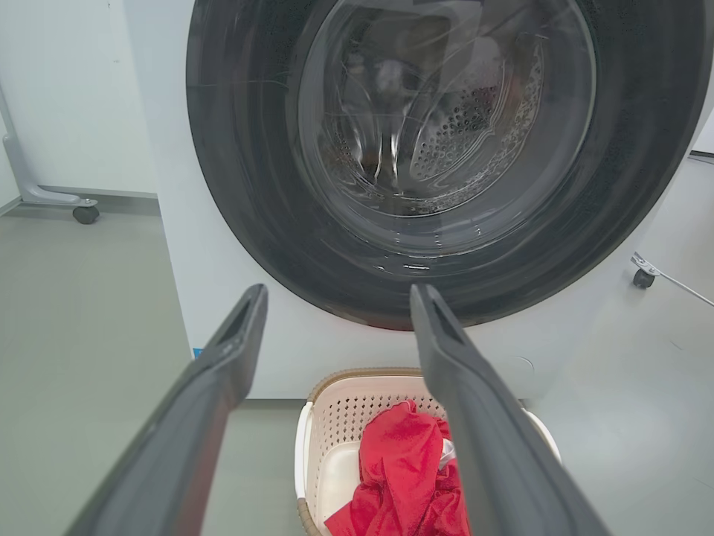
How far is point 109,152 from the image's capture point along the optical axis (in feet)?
3.640

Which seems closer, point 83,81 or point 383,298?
point 383,298

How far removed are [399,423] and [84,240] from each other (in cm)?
101.1

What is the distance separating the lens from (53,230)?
101.1cm

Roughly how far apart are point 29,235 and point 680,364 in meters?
1.731

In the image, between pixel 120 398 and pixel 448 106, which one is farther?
pixel 120 398

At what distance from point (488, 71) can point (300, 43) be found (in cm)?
19.5

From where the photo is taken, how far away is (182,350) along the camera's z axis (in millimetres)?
703

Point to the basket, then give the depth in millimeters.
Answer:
(343,417), 526 millimeters

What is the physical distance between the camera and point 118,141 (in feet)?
3.571

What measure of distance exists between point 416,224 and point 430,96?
14.4 cm

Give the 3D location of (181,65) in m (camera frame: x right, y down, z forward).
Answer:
(-0.165, -0.190, 0.334)

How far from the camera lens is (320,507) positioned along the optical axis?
0.460 meters

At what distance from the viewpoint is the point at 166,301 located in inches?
32.18

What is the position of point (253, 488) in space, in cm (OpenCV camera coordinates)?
(-14.8, 31.8, 49.5)

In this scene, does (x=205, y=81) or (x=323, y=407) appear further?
(x=323, y=407)

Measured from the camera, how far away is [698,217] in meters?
1.659

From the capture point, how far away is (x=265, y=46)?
309 millimetres
